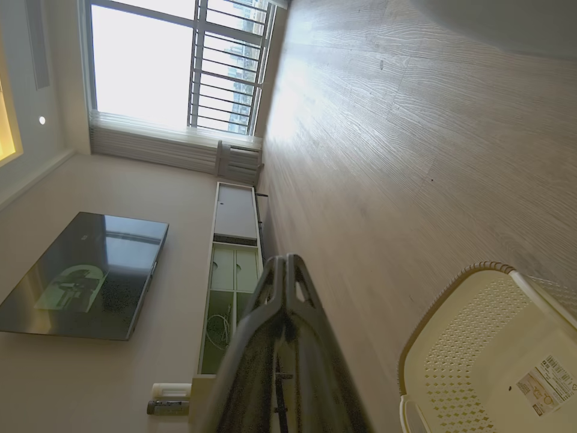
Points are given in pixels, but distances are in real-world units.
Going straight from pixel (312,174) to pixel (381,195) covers 0.75 m.
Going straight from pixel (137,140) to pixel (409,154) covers 3.48 m.
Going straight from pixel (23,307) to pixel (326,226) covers 1.71 m.
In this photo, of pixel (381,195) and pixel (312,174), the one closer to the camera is pixel (381,195).
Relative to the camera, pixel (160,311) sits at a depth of 1.87 m.
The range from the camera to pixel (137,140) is 3.47 m.
